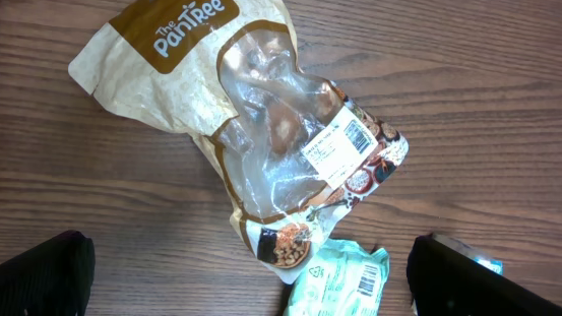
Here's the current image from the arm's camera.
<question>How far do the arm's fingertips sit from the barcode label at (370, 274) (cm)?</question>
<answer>21.1 centimetres.</answer>
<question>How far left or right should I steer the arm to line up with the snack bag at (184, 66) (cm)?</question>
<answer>Left: 3.8 centimetres.</answer>
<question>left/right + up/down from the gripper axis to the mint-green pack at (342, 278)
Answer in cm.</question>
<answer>Right: 7.5 centimetres, down: 14.5 centimetres.</answer>
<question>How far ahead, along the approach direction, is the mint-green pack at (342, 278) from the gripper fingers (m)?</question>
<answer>0.112 metres.</answer>
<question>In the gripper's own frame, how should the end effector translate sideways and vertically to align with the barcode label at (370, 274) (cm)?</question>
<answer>Right: 9.9 centimetres, down: 14.6 centimetres.</answer>
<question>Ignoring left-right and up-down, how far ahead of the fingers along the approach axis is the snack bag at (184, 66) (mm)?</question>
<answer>126 millimetres.</answer>
